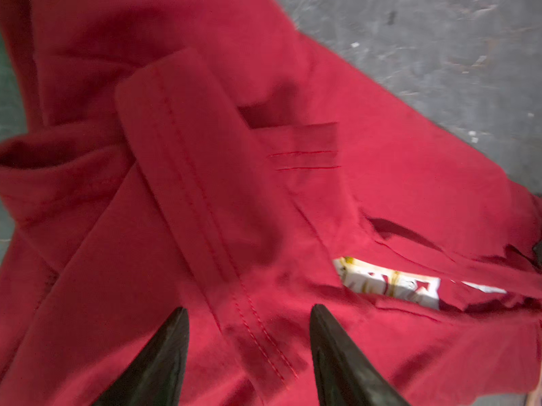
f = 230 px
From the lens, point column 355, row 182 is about 156 millimeters away.
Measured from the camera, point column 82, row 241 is 76 millimeters away.
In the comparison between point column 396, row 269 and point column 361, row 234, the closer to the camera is point column 361, row 234.
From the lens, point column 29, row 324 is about 81 millimeters away.
